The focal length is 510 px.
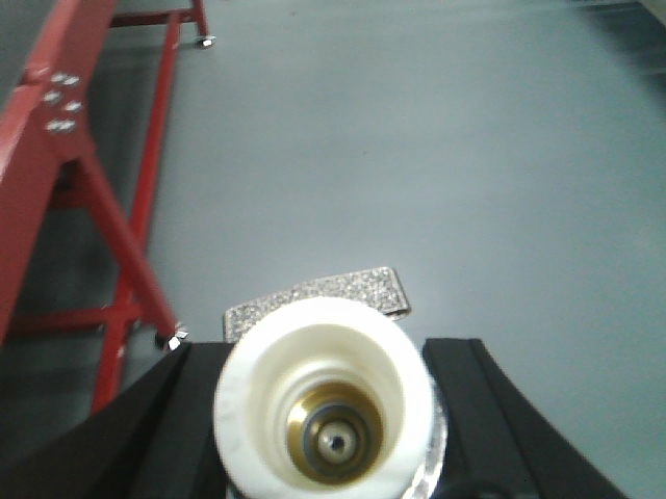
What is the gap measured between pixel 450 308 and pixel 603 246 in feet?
1.52

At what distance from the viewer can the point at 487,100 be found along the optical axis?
1854 millimetres

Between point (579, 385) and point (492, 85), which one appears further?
point (492, 85)

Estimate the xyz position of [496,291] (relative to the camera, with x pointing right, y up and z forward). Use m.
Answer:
(0.454, -0.168, 1.330)

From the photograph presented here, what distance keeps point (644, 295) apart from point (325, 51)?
4.721 feet

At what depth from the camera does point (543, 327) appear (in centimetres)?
125.9

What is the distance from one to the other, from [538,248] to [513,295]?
178mm

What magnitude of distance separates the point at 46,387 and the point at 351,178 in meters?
1.04

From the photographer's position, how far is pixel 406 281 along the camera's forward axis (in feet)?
5.10

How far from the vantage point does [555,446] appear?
10.3cm

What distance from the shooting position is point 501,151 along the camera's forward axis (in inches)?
65.82

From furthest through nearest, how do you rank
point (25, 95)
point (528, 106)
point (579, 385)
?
1. point (528, 106)
2. point (579, 385)
3. point (25, 95)

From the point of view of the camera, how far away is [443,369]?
0.322 ft

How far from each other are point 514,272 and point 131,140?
4.738ft

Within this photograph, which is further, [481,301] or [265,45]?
[265,45]

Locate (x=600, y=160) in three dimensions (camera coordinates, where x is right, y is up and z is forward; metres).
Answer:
(0.882, 0.209, 1.633)

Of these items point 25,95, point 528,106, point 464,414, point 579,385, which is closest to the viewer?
point 464,414

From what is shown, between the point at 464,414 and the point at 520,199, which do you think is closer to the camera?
the point at 464,414

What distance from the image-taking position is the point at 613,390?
3.982 ft

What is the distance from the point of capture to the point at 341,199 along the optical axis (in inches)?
62.07

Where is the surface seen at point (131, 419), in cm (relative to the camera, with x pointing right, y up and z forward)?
(-3.1, -3.2, 8.5)

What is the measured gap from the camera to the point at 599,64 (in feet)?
6.58

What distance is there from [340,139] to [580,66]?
101.6cm
